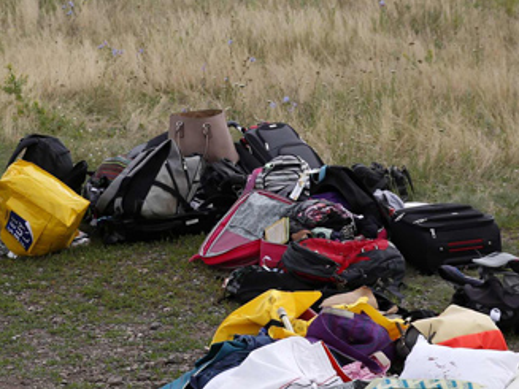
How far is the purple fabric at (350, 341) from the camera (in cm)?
448.4
